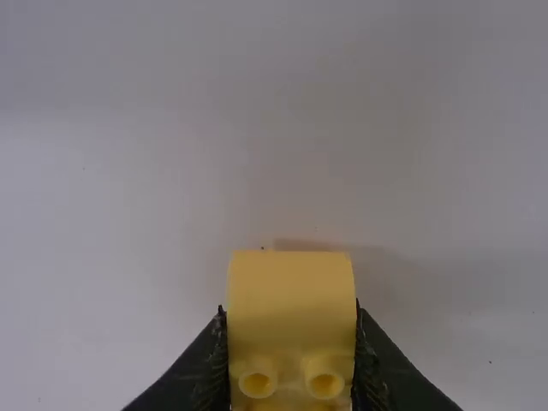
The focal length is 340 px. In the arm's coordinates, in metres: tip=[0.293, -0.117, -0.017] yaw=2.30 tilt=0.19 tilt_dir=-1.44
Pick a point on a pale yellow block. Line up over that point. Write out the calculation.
Pale yellow block: pixel (292, 300)
Where the gripper would land: (283, 330)
Offset right in the picture ≈ 0.003 m
Offset up in the picture ≈ 0.016 m
Picture right, in the arm's axes = (cos(yaw), sin(yaw)) = (cos(2.30), sin(2.30)) = (-0.666, 0.746)
Picture up, in the arm's axes = (-sin(yaw), cos(yaw)) = (-0.746, -0.666)
Move = offset right * picture right + offset up * picture up = 0.003 * (-0.666, 0.746) + 0.016 * (-0.746, -0.666) = (-0.014, -0.008) m
Target = tip + move = (0.293, -0.117) + (-0.014, -0.008) = (0.279, -0.125) m
Length of the move = sqrt((-0.014)^2 + (-0.008)^2) = 0.016 m
Lined up before the move (within 0.02 m)? 0.016 < 0.02, so yes
